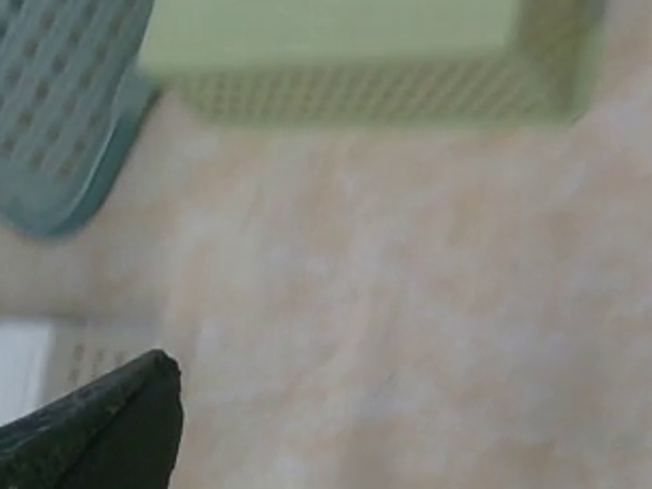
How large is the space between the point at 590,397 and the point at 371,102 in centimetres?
22.0

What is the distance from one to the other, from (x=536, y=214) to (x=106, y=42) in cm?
34.4

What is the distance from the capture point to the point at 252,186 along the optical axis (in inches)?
23.43

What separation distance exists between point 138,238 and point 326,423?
0.22 meters

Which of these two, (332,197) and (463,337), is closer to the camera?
(463,337)

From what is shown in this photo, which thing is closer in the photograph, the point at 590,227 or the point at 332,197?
the point at 590,227

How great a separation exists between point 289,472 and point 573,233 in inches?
8.62

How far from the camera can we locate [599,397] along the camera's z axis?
41.8 centimetres

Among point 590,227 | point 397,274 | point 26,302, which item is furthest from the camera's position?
point 26,302

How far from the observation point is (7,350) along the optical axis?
554mm

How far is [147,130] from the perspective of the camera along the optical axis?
2.208ft

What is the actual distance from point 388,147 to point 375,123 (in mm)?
18

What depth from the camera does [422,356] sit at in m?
0.48

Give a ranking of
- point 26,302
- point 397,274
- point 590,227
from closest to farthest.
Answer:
point 590,227 → point 397,274 → point 26,302

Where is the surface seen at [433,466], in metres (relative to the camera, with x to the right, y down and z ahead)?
(0.059, 0.122, 0.459)

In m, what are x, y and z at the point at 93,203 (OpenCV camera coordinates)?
(-0.173, -0.031, 0.669)

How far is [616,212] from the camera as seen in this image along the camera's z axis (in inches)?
17.44

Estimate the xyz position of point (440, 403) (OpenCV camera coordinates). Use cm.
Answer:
(6.4, 8.9, 46.7)

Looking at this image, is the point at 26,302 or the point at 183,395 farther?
the point at 26,302

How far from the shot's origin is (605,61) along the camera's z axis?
0.47m

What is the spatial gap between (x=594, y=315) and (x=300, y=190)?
0.730 ft

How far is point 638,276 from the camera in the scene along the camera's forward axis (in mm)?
426

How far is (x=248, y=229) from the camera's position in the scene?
586 mm
